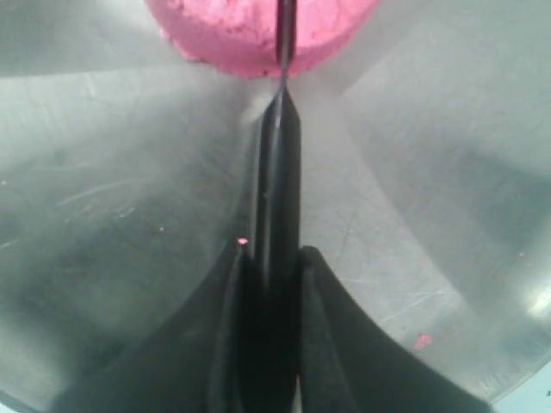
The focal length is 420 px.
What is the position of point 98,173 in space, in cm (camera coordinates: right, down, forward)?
(-5.1, -0.4, 12.3)

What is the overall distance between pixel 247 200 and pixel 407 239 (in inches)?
2.17

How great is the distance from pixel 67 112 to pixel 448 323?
0.454 ft

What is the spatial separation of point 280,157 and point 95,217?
0.058 metres

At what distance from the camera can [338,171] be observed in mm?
134

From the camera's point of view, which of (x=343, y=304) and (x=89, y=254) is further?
(x=89, y=254)

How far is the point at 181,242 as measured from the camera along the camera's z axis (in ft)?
0.423

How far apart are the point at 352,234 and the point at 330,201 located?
1.3cm

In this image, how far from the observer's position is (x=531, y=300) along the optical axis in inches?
5.80

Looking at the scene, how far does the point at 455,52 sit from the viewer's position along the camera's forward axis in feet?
0.437

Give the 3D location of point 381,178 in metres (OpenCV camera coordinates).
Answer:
(0.034, -0.003, 0.136)

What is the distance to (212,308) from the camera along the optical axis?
0.277 ft

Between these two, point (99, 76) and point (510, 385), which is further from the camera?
point (510, 385)

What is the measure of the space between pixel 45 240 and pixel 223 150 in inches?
2.26

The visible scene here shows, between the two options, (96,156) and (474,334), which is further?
(474,334)

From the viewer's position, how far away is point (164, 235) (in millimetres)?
128

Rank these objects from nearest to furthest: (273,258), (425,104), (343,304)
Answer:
(343,304), (273,258), (425,104)

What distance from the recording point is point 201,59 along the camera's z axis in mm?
121

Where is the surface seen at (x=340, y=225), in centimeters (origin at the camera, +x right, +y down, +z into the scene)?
(2.1, 1.2, 13.6)

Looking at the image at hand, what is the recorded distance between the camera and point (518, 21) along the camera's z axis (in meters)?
0.134

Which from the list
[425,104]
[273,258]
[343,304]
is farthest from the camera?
[425,104]

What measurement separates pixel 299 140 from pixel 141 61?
5.0 centimetres

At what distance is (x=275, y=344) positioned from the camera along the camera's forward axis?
10.7 cm
